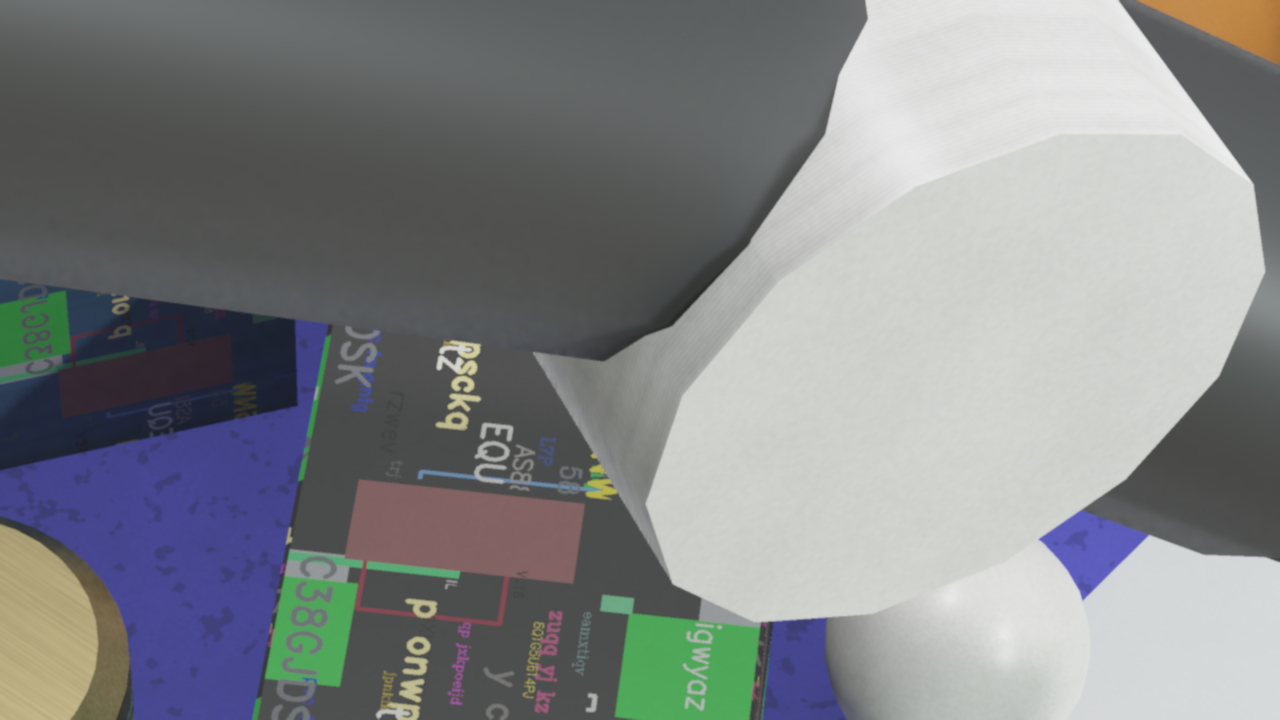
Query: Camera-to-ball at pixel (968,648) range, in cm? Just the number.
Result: 80.5
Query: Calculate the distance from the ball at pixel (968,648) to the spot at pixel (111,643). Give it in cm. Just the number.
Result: 17.2
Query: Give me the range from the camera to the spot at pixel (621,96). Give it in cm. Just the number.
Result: 42.1
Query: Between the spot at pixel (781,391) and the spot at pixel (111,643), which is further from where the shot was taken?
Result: spot at pixel (111,643)
